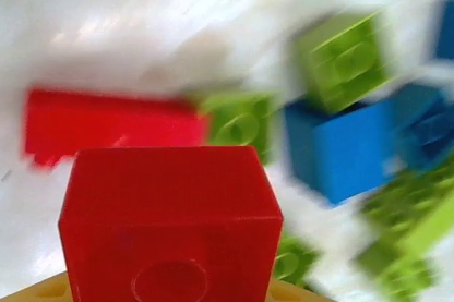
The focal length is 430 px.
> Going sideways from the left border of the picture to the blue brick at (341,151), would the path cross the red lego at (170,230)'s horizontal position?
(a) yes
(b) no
(a) yes
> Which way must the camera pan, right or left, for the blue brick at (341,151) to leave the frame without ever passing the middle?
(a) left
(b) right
(a) left
